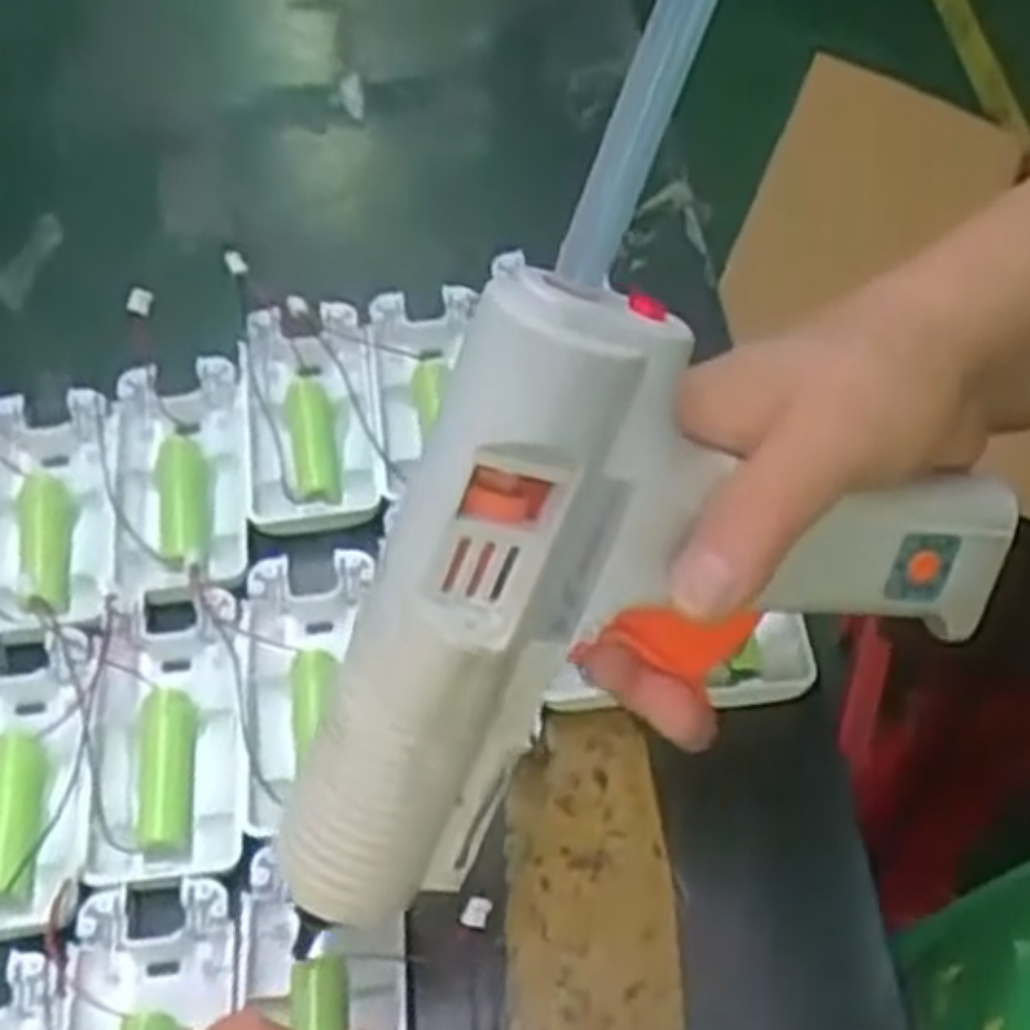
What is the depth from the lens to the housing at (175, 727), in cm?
41.5
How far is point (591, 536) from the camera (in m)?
0.33
